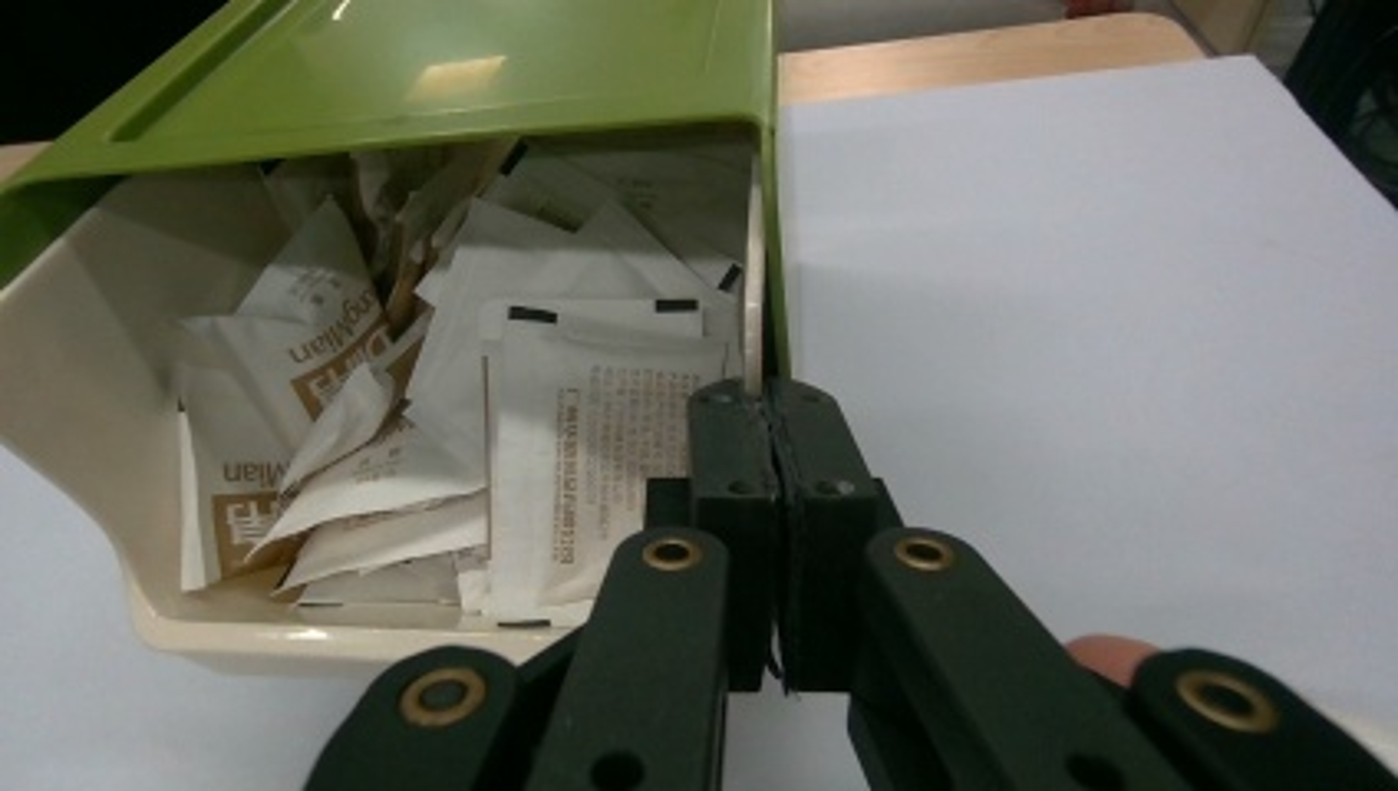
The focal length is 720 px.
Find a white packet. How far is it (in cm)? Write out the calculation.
Position in the image: (308, 331)
Endpoints: (242, 382), (363, 275)
Apparent span = √((363 − 242)² + (382 − 275)²) = 162 px
Actual span ≈ 3.6 cm
Distance = focal length × actual span ÷ apparent span = 720 × 3.6 ÷ 162 = 16.0 cm
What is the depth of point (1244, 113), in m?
0.295
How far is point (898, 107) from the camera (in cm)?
33.8
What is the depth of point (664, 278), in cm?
14.4
